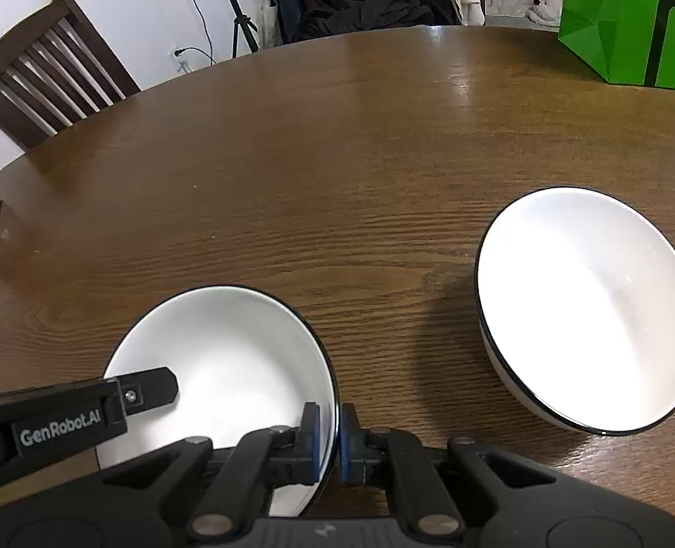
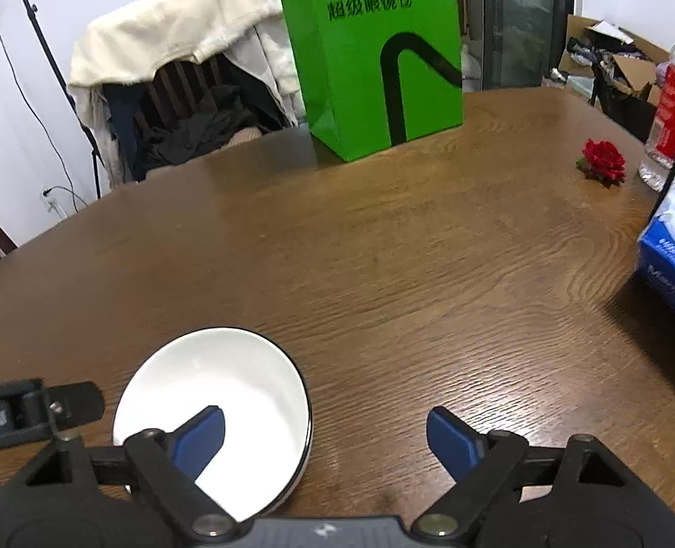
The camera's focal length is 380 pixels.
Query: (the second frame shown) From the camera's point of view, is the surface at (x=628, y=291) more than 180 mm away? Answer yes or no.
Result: Yes.
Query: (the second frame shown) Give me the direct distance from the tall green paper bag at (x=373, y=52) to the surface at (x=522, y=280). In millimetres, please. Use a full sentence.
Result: From the tall green paper bag at (x=373, y=52) to the surface at (x=522, y=280) it is 253 mm.
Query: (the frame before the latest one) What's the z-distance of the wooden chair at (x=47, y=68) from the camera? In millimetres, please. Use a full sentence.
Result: The camera sees the wooden chair at (x=47, y=68) at a depth of 600 mm.
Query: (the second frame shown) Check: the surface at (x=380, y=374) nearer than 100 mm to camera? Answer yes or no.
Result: No.
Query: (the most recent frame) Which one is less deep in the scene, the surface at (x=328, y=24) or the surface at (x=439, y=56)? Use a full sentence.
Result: Looking at the surface at (x=328, y=24) and the surface at (x=439, y=56), what sits nearer the lens is the surface at (x=328, y=24).
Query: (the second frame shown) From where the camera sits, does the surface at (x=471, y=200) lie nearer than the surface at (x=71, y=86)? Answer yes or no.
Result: Yes.
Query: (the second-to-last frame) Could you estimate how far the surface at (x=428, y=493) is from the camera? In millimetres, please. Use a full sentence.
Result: The surface at (x=428, y=493) has a depth from the camera of 60 mm.
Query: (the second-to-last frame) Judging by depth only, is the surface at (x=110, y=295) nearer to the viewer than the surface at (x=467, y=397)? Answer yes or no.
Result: No.
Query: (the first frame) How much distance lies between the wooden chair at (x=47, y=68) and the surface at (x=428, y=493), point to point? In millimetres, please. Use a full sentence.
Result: The surface at (x=428, y=493) lies at a distance from the wooden chair at (x=47, y=68) of about 1019 mm.
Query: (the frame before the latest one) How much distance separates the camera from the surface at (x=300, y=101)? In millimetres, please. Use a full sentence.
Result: The surface at (x=300, y=101) lies at roughly 332 mm from the camera.
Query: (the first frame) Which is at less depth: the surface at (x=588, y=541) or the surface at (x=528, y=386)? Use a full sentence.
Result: Between the surface at (x=588, y=541) and the surface at (x=528, y=386), the lens is nearest to the surface at (x=588, y=541).
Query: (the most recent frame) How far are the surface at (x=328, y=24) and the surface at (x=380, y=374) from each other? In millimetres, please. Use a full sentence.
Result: Between the surface at (x=328, y=24) and the surface at (x=380, y=374), the distance is 300 mm.
